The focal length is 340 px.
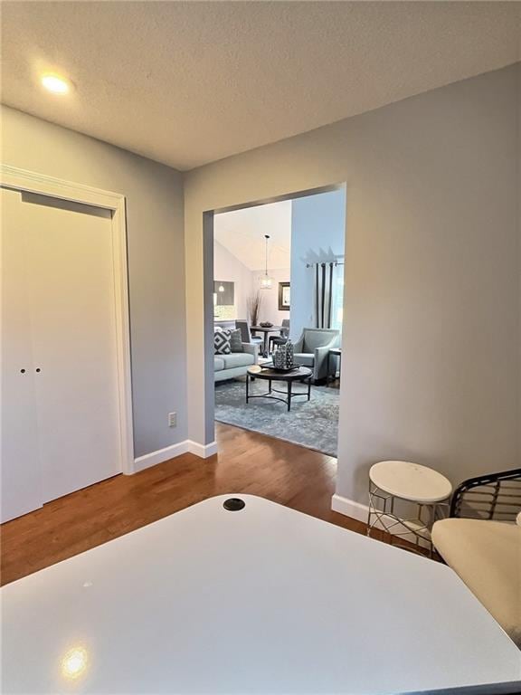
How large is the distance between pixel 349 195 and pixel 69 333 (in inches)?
80.9

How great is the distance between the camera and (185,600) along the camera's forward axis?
0.74 m

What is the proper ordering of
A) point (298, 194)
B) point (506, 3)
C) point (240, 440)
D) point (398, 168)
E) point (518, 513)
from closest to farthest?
point (506, 3) < point (518, 513) < point (398, 168) < point (298, 194) < point (240, 440)

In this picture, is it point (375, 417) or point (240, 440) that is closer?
point (375, 417)

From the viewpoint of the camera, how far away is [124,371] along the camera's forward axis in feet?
8.76

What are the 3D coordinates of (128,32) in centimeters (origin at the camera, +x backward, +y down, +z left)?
(-138, -127, 53)

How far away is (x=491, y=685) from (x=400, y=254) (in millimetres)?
1777

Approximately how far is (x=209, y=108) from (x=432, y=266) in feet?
4.97

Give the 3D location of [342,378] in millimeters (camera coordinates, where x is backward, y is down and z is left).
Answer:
(-2203, 200, -524)

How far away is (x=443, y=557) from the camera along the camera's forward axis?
135 cm

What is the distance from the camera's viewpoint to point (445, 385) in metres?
1.84

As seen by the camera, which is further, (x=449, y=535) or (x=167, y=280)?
(x=167, y=280)

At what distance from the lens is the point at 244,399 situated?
497 centimetres

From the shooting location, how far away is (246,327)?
7.20 m

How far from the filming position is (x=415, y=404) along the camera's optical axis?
194cm

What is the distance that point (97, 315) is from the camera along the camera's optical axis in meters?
2.53

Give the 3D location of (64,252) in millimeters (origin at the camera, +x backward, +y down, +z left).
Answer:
(-2307, -634, 1314)

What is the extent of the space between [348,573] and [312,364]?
523cm

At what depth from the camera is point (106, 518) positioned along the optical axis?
2.21 m

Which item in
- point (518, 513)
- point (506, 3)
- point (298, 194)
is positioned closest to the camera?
point (506, 3)

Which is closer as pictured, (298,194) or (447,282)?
(447,282)

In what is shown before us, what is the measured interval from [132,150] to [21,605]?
2.72m

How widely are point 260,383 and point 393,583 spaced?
5166 millimetres
